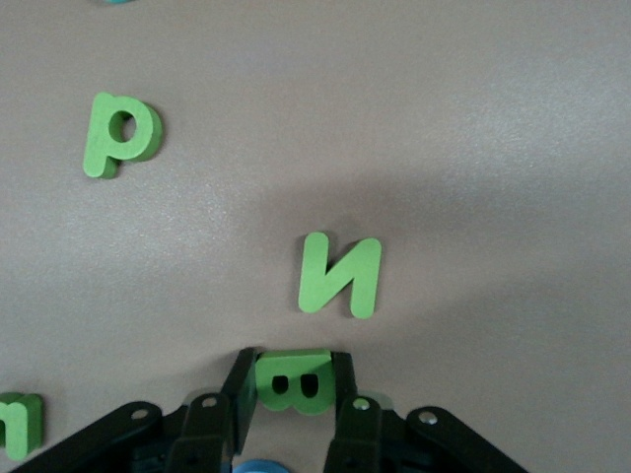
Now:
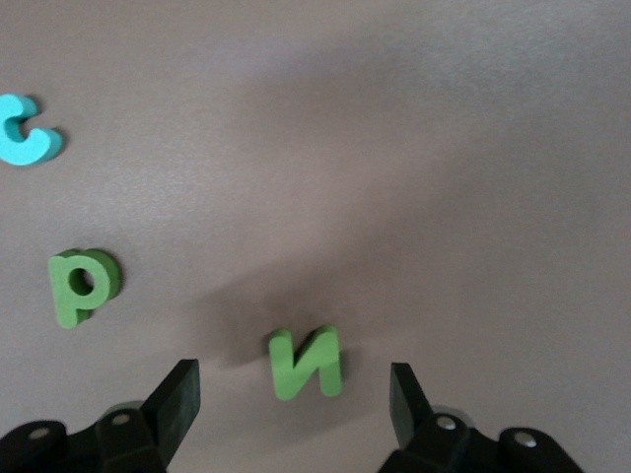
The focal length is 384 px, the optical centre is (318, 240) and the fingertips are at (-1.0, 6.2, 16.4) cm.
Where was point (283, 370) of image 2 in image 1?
[313, 274]
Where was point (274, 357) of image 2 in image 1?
[307, 256]
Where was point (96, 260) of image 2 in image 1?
[145, 106]
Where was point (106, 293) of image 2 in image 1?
[145, 145]
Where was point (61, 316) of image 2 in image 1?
[88, 160]
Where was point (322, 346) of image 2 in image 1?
[364, 253]
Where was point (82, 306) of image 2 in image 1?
[114, 154]
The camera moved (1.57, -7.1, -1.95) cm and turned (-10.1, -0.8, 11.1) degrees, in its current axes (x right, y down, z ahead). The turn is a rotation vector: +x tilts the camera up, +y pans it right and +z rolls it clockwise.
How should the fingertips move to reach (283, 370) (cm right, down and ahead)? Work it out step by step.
Same point in image 1: (313, 274)
Lens distortion: small
Corrected for the turn = (313, 274) rotated by (10.1, 0.8, -11.1) degrees = (318, 206)
Shift in y = 206 − 370 = -164 px
Pixels from centre = 206 − 240 = -34 px
Depth = (focal length × move down − pixels from centre × move ahead) ÷ shift = (384 × (-7.1) − (-34) × (-1.95)) ÷ (-164) = (-2726.4 − 66.3) ÷ (-164) = -2792.7 ÷ (-164) = 17.0 cm
Right of the camera = (x − centre x) × depth ÷ focal length = (283 − 318) × 17.0 ÷ 384 = -1.5 cm
Down from the camera = (y − centre y) × depth ÷ focal length = (370 − 240) × 17.0 ÷ 384 = 5.8 cm
From the fingertips = (right, down, depth) − fingertips = (-1.5, 5.8, 17.0) − (-1.0, 6.2, 16.4) = (-0.5, -0.4, 0.6) cm
Between the fingers? maybe
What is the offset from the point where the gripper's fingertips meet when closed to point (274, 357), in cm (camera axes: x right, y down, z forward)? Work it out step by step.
Same point in image 1: (307, 256)
Lens distortion: small
Corrected for the turn = (307, 256) rotated by (10.1, 0.8, -11.1) degrees = (309, 190)
Shift in y = 190 − 357 = -167 px
Pixels from centre = 190 − 240 = -50 px
Depth = (focal length × move down − pixels from centre × move ahead) ÷ shift = (384 × (-7.1) − (-50) × (-1.95)) ÷ (-167) = (-2726.4 − 97.5) ÷ (-167) = -2823.9 ÷ (-167) = 16.9 cm
Right of the camera = (x − centre x) × depth ÷ focal length = (274 − 318) × 16.9 ÷ 384 = -1.9 cm
Down from the camera = (y − centre y) × depth ÷ focal length = (357 − 240) × 16.9 ÷ 384 = 5.1 cm
From the fingertips = (right, down, depth) − fingertips = (-1.9, 5.1, 16.9) − (-1.0, 6.2, 16.4) = (-0.9, -1.1, 0.5) cm
Between the fingers? maybe
